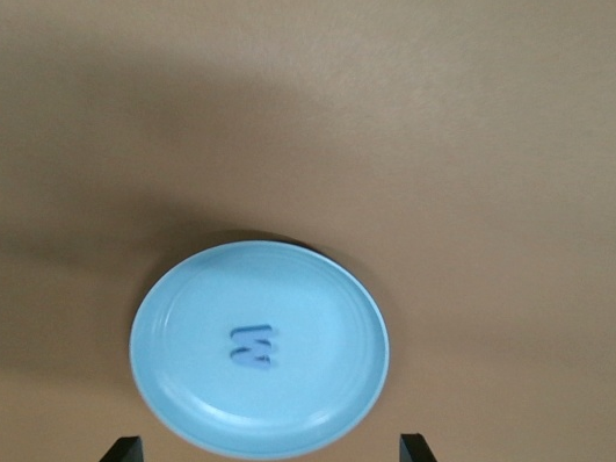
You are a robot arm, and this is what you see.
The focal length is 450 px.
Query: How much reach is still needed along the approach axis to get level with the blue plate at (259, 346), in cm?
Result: 19.1 centimetres
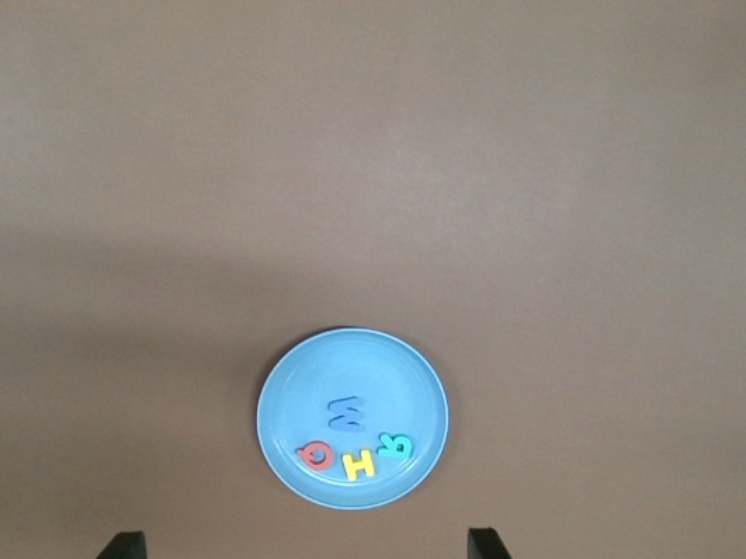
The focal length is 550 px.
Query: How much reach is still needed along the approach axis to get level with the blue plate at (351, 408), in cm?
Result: 40.6 centimetres
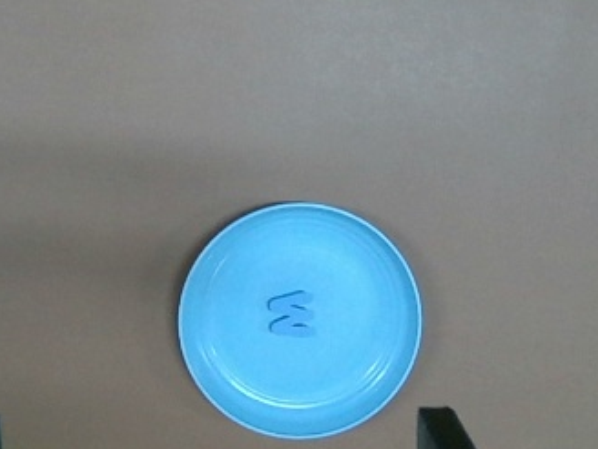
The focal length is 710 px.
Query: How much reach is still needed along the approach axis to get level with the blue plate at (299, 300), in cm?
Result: 41.4 centimetres
